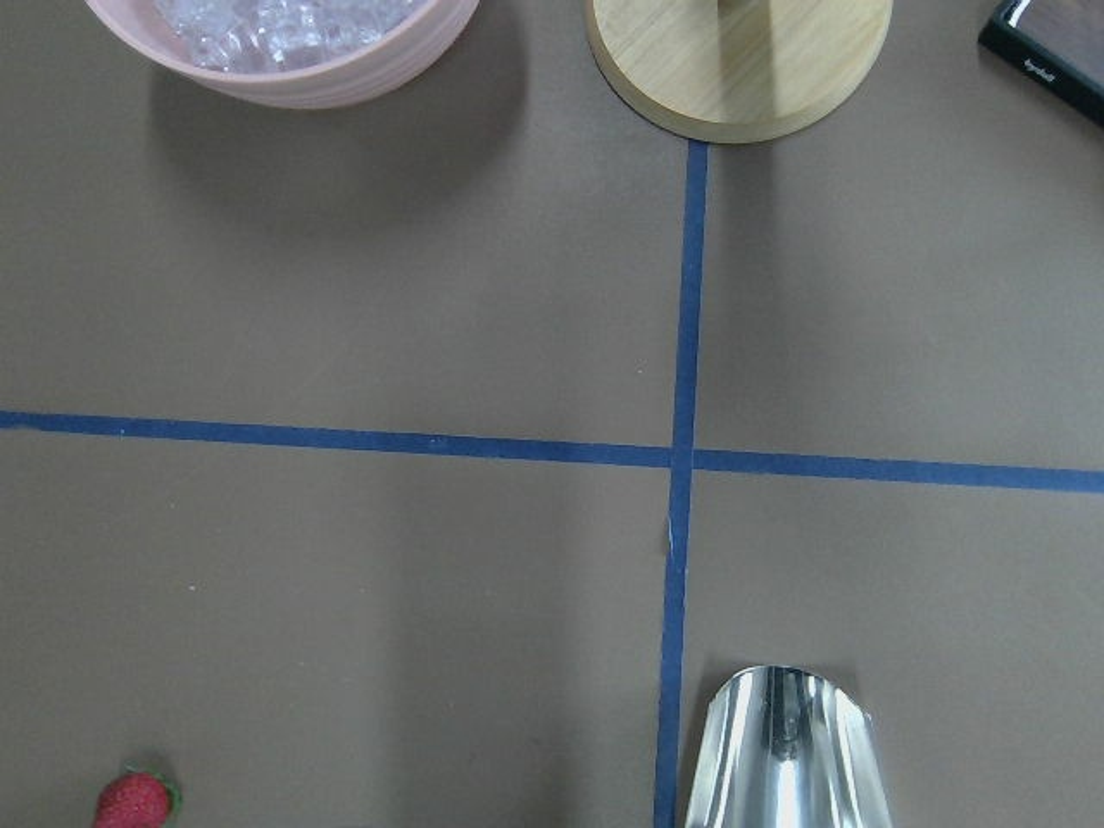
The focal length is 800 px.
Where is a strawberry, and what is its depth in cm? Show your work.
Position in the image: (140, 801)
Edges: (99, 798), (178, 798)
Apparent size = 178 - 99 = 79 px
True size: about 3.6 cm
Depth = focal length * true size / apparent size = 800 * 3.6 / 79 = 36.5 cm
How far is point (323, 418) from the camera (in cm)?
41.0
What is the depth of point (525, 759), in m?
0.387
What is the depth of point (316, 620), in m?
0.402
